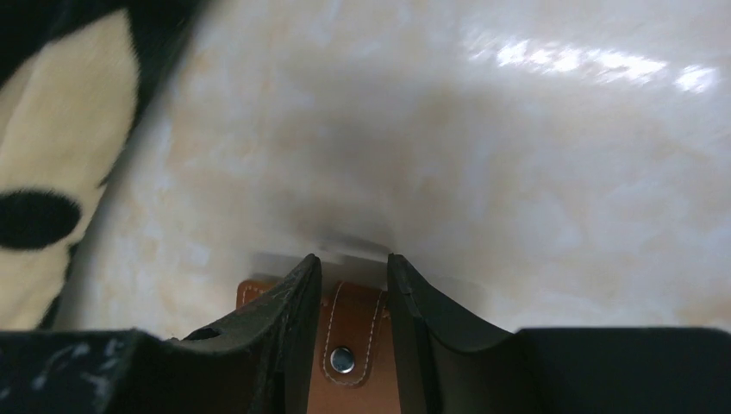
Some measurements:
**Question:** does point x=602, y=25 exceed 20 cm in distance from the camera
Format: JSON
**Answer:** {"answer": false}

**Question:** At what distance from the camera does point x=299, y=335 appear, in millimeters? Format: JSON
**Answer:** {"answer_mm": 93}

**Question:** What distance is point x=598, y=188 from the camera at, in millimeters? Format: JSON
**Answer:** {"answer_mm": 126}

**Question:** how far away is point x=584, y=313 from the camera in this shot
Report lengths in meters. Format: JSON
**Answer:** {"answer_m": 0.138}

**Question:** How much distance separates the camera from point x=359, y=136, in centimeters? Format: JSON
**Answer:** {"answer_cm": 14.3}

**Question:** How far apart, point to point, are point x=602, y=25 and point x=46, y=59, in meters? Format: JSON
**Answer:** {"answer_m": 0.173}

